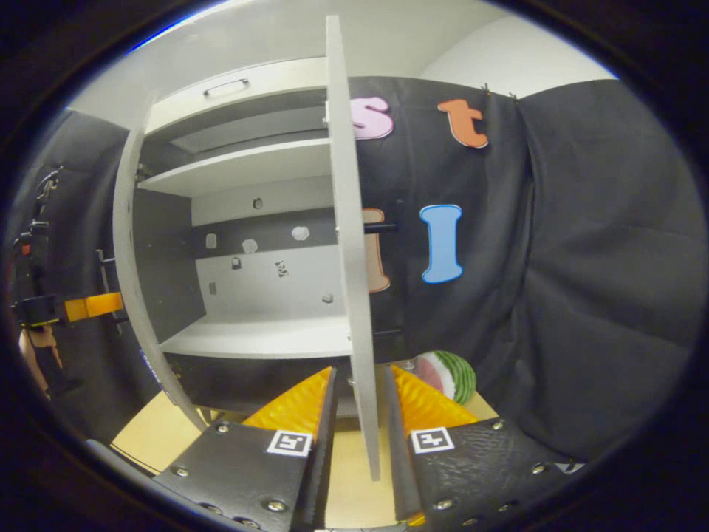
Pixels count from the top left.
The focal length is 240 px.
Operator: Next: depth of the spot at (402,303) minus depth of the spot at (340,445).
Robot: approximately 21.0 centimeters
Operator: If I'm looking through this camera, how far away is the watermelon-like ball at (450,375)?
Robot: approximately 44.1 centimeters
Operator: Estimate the camera's range to the spot at (264,158).
Robot: approximately 40.9 centimeters
Operator: Estimate depth: the spot at (405,288).
Robot: approximately 60.9 centimeters
